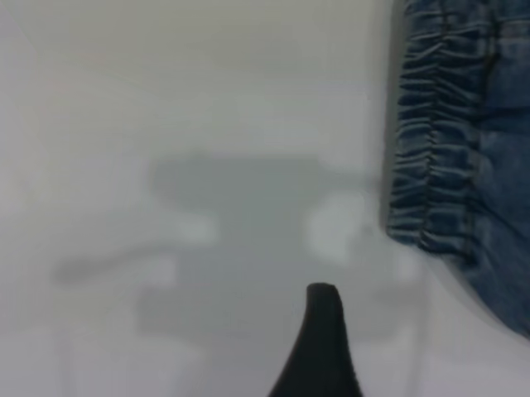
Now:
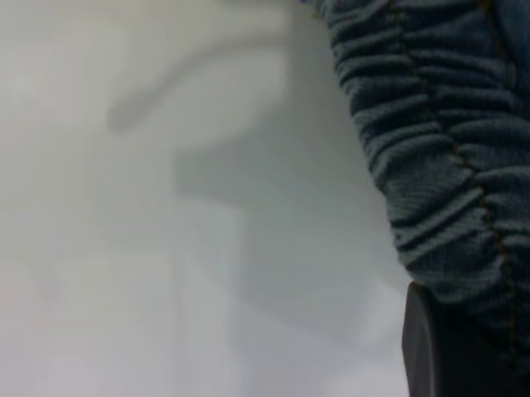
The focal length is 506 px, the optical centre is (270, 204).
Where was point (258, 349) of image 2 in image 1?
[353, 158]
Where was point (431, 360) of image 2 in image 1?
on the gripper
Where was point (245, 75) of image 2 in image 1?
out of view
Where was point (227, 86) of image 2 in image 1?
out of view
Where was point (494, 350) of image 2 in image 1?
on the gripper
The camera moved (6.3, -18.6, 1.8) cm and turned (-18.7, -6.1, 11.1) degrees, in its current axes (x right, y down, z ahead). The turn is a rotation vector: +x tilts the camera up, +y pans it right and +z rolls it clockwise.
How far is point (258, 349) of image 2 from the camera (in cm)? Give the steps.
Match in image 1: (353, 158)
Lens distortion: small
Corrected for the turn = (353, 158) rotated by (18.7, 6.1, -11.1) degrees = (391, -46)
Shift in y = -46 - 349 = -395 px
Pixels from centre = -46 - 204 = -250 px
Depth = (focal length * move down - pixels from centre * move ahead) / shift = (506 * (-18.6) - (-250) * 1.8) / (-395) = (-9411.6 - (-450)) / (-395) = -8961.6 / (-395) = 22.7 cm
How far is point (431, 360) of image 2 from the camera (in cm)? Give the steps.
Match in image 1: it moves with the camera, so can't triangulate
Depth ≈ 9.3 cm
